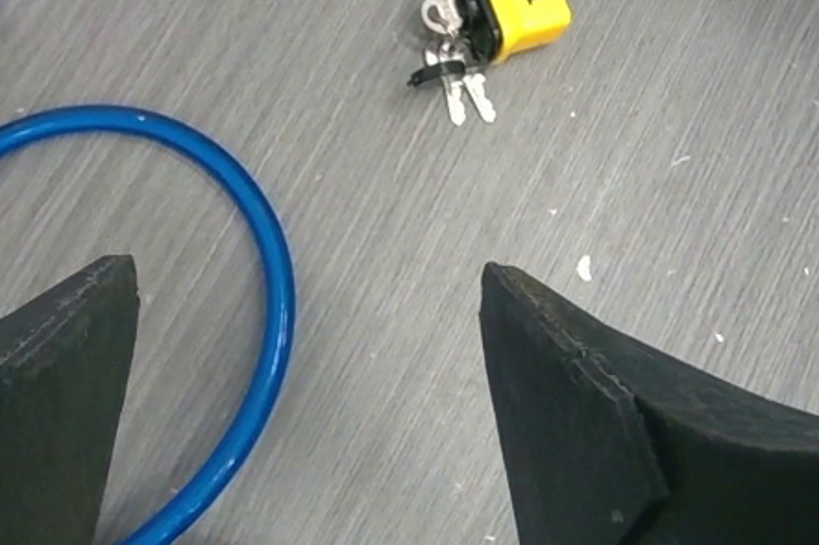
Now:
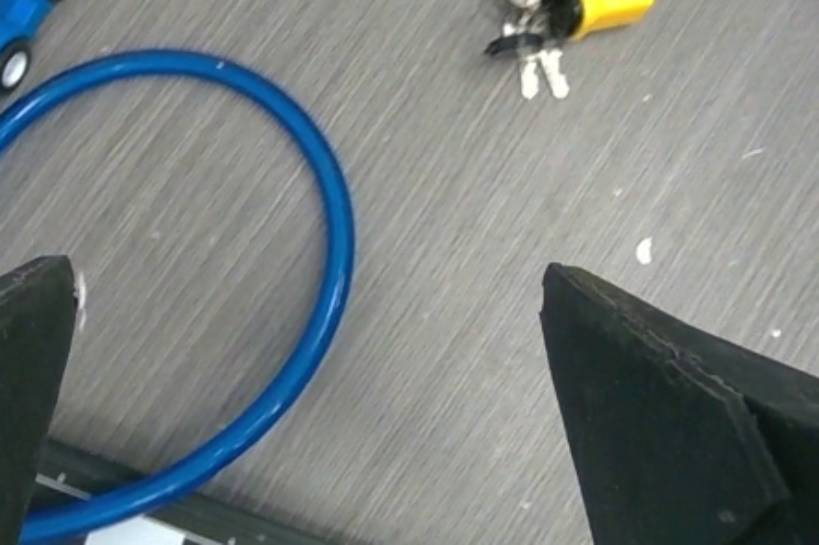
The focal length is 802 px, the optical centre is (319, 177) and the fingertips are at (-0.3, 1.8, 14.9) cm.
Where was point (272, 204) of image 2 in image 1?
[207, 255]
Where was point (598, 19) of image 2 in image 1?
[517, 41]
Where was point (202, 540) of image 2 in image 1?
out of view
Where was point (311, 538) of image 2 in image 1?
out of view
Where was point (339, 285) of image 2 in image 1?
[282, 332]
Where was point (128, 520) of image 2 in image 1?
out of view
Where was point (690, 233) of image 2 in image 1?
[627, 246]
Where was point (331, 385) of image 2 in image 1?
[284, 436]
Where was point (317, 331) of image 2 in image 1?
[264, 381]
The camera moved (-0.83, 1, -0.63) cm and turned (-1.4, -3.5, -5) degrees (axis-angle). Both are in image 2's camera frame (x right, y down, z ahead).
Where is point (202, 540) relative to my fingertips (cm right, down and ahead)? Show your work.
Match in image 1: out of view, so can't triangulate
Estimated depth ≈ 30.6 cm
Right of the camera ≈ -4.5 cm
Down from the camera ≈ 14.0 cm
From the fingertips = (right, down, depth) - fingertips = (-4.5, 14.0, 30.6) - (-0.3, 1.8, 14.9) = (-4.2, 12.2, 15.7) cm
If I closed now, would that point be between the fingertips? no
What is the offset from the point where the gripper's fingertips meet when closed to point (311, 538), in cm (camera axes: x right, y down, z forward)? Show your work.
Match in image 1: out of view, so can't triangulate
Estimated depth ≈ 30.6 cm
Right of the camera = (x - centre x) * depth / focal length = (311 - 319) * 30.6 / 802 = -0.3 cm
Down from the camera = (y - centre y) * depth / focal length = (538 - 177) * 30.6 / 802 = 13.8 cm
From the fingertips = (right, down, depth) - fingertips = (-0.3, 13.8, 30.6) - (-0.3, 1.8, 14.9) = (0.0, 12.0, 15.7) cm
If I closed now, would that point be between the fingertips? no
